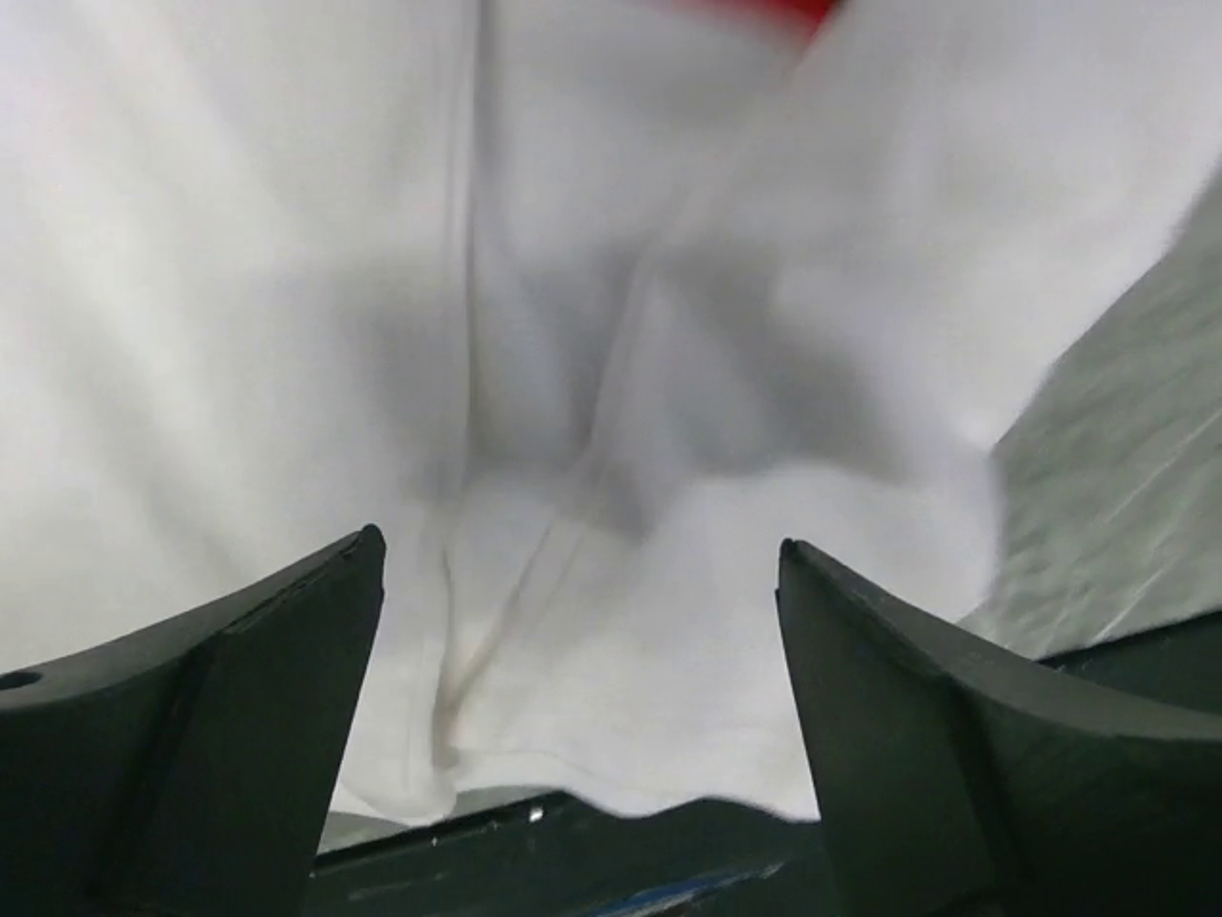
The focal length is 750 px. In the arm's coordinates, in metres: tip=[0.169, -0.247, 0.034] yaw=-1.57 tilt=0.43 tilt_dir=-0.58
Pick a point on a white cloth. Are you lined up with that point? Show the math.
White cloth: pixel (608, 297)
Going straight down, the gripper lands at: (549, 465)
Gap right in the image ≈ 0.014 m
Gap up in the image ≈ 0.041 m
Image right, in the arm's axes = (cos(yaw), sin(yaw)) = (cos(-1.57), sin(-1.57)) = (0.001, -1.000)
Image up, in the arm's axes = (-sin(yaw), cos(yaw)) = (1.000, 0.001)
Move = gap right × image right + gap up × image up = 0.014 × (0.001, -1.000) + 0.041 × (1.000, 0.001) = (0.041, -0.014) m
New position = tip + move = (0.169, -0.247) + (0.041, -0.014) = (0.210, -0.261) m
Distance to move = √(0.041² + (-0.014)²) = 0.043 m
Lined up (within 0.02 m)? 0.043 ≥ 0.02, so no
